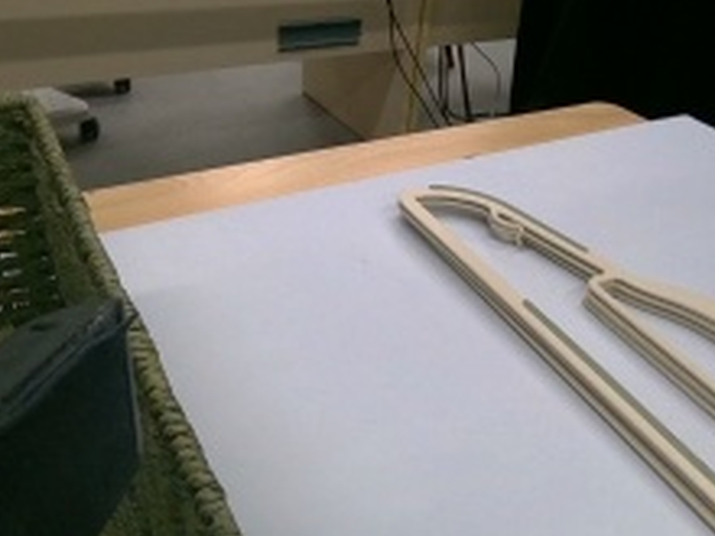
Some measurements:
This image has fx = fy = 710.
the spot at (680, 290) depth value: 17.0 inches
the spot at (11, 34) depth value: 52.3 inches
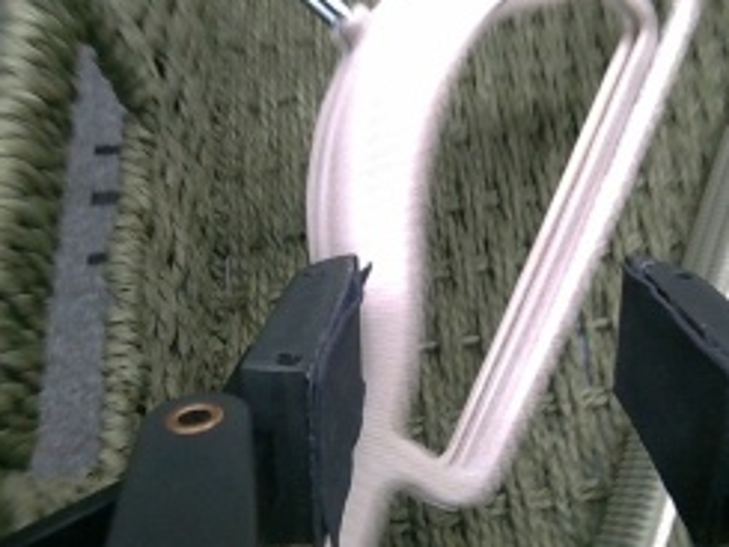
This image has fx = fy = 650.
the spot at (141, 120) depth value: 6.0 inches
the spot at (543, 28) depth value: 9.5 inches
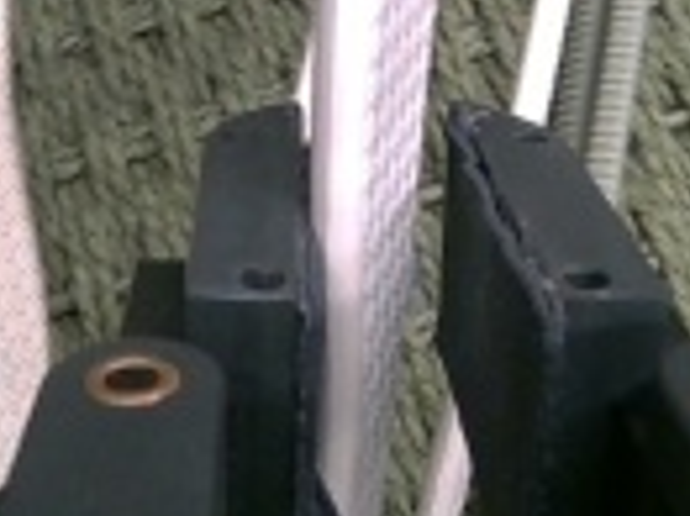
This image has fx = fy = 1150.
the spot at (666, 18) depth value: 8.7 inches
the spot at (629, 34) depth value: 8.1 inches
